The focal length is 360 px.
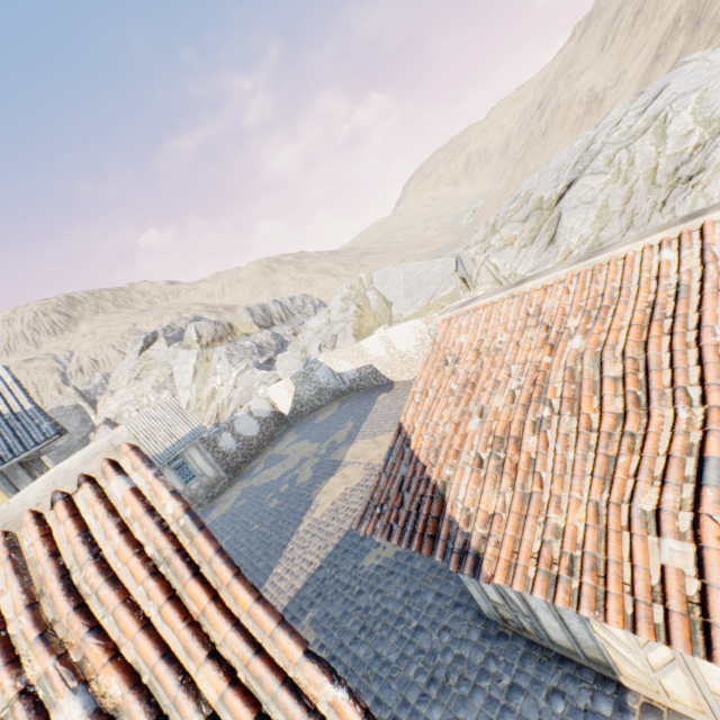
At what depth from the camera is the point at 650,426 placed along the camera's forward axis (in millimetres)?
3100

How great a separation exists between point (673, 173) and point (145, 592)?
14.9 metres

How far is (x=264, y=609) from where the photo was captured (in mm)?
2268

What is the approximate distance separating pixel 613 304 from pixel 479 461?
8.06ft

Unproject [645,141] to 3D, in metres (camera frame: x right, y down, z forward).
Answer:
(9.28, -7.12, 11.72)

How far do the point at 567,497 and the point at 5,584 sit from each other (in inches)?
172

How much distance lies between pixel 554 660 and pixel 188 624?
5.57 m

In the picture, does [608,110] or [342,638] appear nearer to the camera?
[342,638]

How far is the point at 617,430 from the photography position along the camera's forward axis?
11.0 ft

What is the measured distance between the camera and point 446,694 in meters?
5.59

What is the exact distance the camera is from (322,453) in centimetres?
1750

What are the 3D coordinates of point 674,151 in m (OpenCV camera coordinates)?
(9.46, -6.28, 10.84)

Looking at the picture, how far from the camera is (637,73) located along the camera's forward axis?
160ft

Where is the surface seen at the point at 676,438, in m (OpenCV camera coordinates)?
(2.55, 0.63, 2.90)

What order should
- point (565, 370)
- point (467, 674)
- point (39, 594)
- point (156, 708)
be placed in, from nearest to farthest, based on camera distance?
point (156, 708)
point (39, 594)
point (565, 370)
point (467, 674)

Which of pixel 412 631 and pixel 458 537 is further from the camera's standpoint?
pixel 412 631

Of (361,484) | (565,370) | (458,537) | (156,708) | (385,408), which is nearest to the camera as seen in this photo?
(156,708)

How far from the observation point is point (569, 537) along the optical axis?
3049mm

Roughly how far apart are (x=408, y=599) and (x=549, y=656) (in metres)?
2.91

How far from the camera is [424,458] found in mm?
5023

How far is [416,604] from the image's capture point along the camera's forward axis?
7.27 metres

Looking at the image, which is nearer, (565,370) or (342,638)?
(565,370)

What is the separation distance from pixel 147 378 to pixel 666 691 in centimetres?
5322
